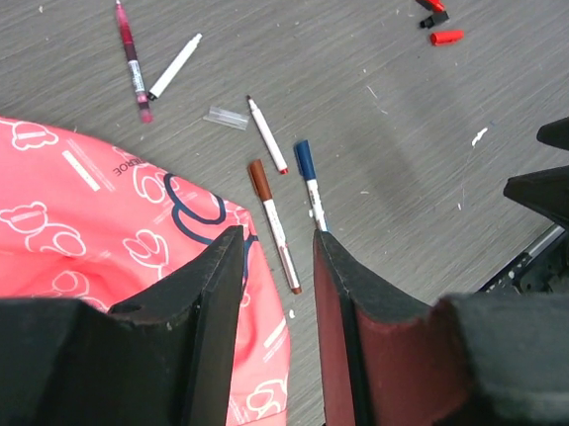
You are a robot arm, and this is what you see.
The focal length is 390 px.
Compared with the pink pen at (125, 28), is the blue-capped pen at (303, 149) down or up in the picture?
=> Down
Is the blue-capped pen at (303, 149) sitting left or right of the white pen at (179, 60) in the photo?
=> Right
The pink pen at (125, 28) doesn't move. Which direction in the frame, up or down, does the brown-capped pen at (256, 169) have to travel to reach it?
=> Up
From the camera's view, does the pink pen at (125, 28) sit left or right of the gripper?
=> Left
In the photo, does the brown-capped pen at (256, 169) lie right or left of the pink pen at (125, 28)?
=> Right
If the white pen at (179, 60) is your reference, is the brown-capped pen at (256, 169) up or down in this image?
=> Down
